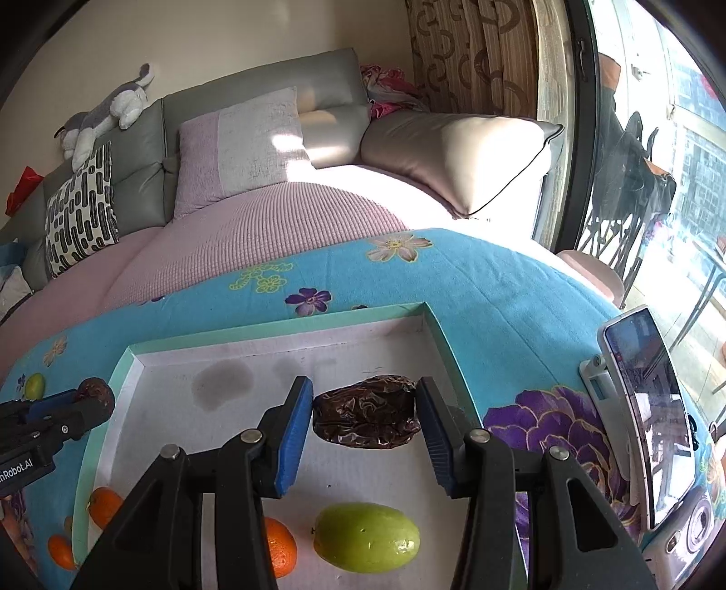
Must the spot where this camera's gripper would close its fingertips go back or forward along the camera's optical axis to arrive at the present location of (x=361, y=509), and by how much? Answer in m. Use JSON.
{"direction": "back", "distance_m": 0.025}

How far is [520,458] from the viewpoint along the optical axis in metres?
0.066

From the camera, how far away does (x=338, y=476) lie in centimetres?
14.7

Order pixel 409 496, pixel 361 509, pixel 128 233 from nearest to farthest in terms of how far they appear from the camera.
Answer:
1. pixel 361 509
2. pixel 409 496
3. pixel 128 233

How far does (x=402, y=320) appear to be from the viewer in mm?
220

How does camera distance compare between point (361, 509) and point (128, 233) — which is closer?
point (361, 509)

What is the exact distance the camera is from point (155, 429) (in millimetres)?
170

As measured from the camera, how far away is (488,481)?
55 millimetres

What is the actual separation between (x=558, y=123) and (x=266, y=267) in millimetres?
782

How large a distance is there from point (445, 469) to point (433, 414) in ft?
0.071

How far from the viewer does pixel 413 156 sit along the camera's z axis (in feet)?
1.788

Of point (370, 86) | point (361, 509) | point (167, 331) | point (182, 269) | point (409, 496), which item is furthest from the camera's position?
point (370, 86)

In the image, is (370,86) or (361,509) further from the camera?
(370,86)

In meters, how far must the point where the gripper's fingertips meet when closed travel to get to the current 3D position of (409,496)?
0.075

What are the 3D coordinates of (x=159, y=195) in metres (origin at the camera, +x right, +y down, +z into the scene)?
(-0.715, -0.410, 0.725)

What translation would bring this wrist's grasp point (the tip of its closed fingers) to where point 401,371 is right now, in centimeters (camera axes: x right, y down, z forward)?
(2.8, 0.7, 7.3)

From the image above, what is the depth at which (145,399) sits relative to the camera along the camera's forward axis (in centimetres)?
19.3

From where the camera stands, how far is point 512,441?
0.476 ft

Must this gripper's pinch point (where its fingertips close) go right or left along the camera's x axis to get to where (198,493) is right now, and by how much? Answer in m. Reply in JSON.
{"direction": "left", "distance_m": 0.051}

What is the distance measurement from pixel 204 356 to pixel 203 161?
0.635 meters

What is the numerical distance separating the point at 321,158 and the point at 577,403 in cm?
85.7

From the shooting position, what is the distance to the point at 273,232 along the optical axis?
16.34 inches

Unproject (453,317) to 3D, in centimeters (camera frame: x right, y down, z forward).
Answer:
(8.1, 0.5, 23.7)

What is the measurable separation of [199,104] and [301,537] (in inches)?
46.20

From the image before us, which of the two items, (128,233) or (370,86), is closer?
(128,233)

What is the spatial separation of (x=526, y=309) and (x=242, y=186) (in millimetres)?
674

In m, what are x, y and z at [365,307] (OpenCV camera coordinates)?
(0.004, -0.005, 0.263)
